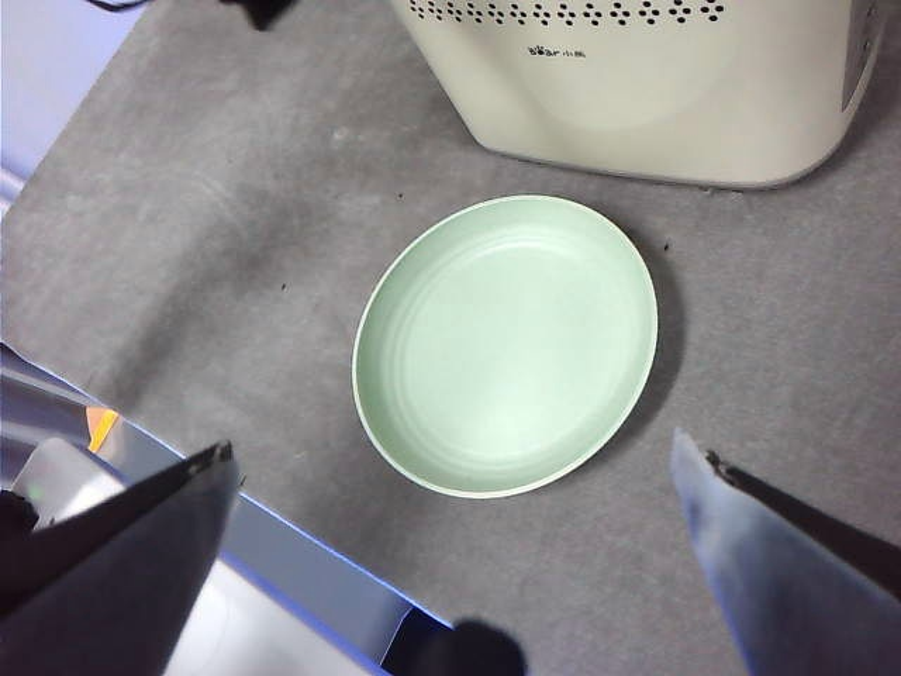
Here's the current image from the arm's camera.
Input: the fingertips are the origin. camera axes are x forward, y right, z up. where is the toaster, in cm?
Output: (17.0, 11.9, 14.2)
